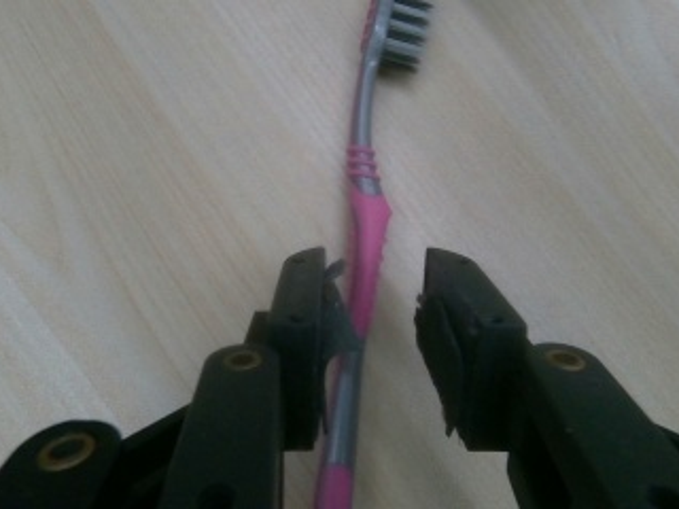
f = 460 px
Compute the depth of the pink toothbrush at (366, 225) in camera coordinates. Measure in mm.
Maybe 126 mm.

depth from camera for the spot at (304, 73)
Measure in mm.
Approximately 140 mm.

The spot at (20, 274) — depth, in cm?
About 12.9 cm from the camera.

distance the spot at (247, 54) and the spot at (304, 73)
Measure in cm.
I get 1.9 cm.

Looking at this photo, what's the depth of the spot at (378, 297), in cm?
Looks like 13.2 cm.

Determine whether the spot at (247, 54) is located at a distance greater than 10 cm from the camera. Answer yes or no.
Yes

